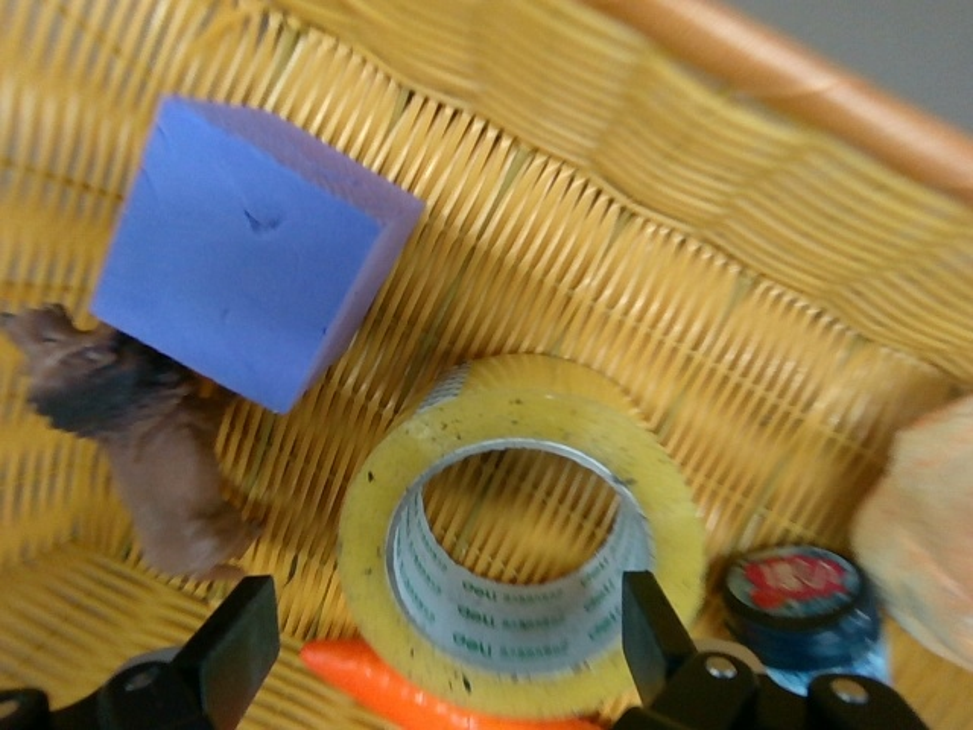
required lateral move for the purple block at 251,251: left
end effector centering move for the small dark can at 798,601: 0.111 m to the right and 0.019 m down
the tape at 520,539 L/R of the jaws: right
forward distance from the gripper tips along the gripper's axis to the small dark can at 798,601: 0.022 m
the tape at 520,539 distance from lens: 0.219 m
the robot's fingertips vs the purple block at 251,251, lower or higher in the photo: lower
